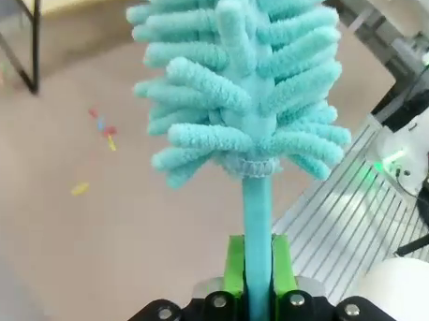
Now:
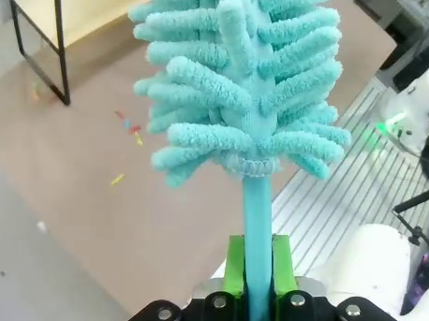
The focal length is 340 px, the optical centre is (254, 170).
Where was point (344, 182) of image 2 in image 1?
[340, 221]
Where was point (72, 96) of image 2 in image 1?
[42, 85]
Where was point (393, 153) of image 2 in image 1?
[390, 193]
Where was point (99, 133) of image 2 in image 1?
[66, 131]
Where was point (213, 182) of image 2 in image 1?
[197, 205]
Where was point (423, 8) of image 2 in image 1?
[416, 53]
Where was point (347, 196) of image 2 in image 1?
[343, 236]
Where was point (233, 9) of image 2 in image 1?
moved
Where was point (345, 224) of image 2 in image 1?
[341, 267]
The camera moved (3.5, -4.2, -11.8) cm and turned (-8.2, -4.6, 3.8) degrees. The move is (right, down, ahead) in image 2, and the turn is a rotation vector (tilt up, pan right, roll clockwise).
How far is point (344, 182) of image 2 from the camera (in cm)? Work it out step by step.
In image 1: (340, 221)
Lens distortion: small
With the camera's turn undone = (340, 221) rotated by (8.2, 4.6, -3.8) degrees = (370, 166)
Disparity in x = 370 - 344 = 26 px
Pixels from centre = 370 - 254 = 116 px
Depth = (focal length * move right - pixels from centre * move ahead) / disparity = (340 * 3.5 - 116 * (-11.8)) / 26 = (1190 - (-1368.8)) / 26 = 2558.8 / 26 = 98.4 cm
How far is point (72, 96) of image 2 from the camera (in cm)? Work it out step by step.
In image 1: (42, 85)
Lens distortion: too large to triangulate
Estimated depth ≈ 60.8 cm
